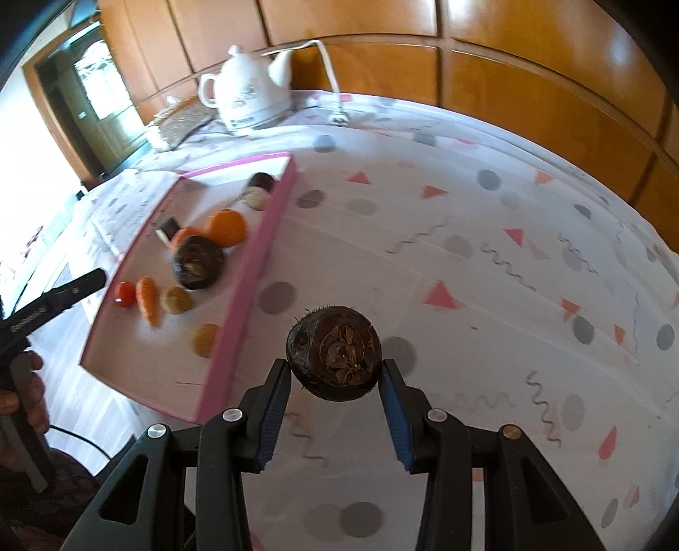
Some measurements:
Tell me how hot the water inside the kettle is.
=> I can't tell the water's temperature from a photo.
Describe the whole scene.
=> A black two-fingered gripper holds a dark brown, round object above a table covered with a white patterned cloth. To the left is a pink-rimmed tray holding several small items, including orange and dark round ones, with a white kettle behind it. Another black gripper-like tool and part of a person's hand are visible at the left edge.
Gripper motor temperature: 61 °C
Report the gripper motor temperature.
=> The gripper motor temperature is 61 °C.
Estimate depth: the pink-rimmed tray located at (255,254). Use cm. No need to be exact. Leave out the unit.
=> 21
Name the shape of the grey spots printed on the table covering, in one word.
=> Round
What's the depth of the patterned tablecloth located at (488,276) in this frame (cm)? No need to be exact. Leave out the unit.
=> 20
